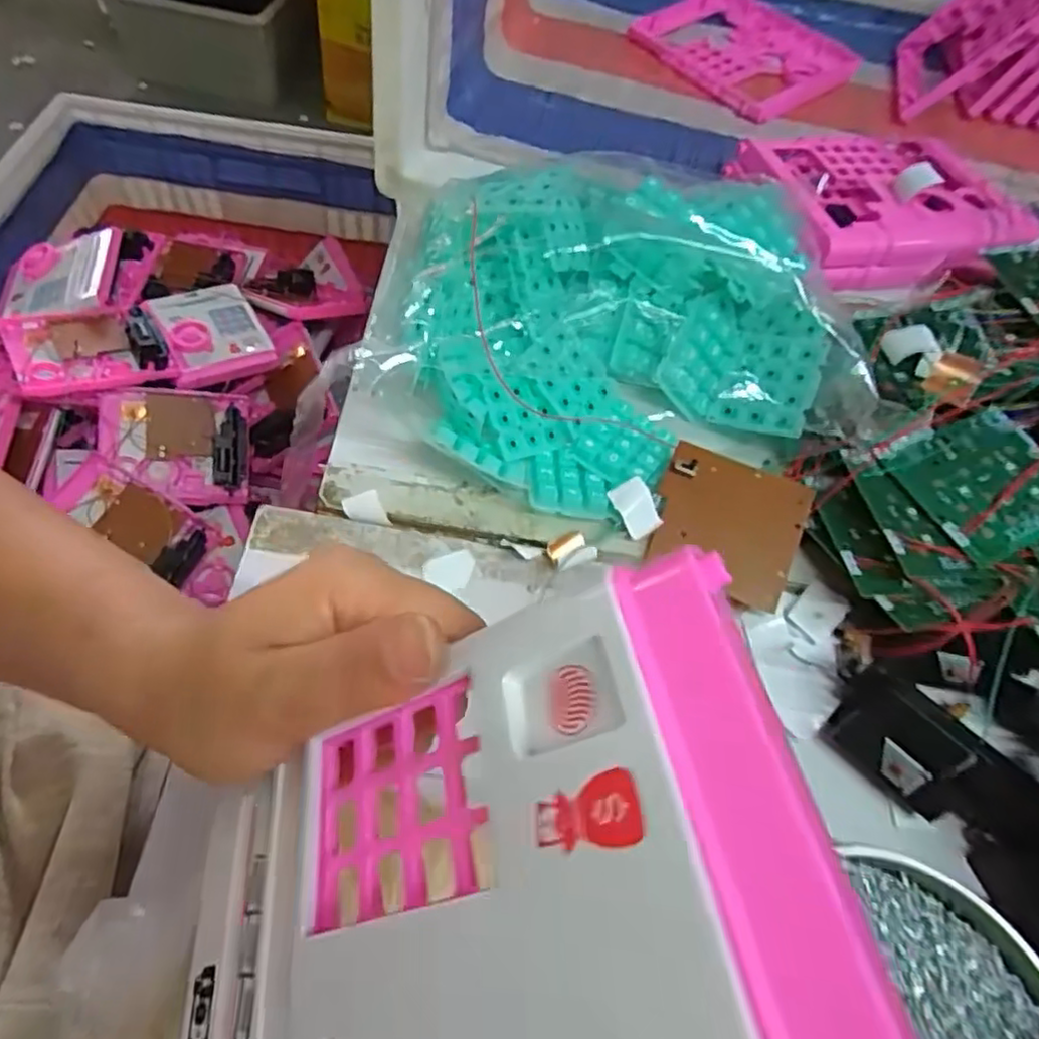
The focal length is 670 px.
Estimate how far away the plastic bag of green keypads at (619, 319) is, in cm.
38.1
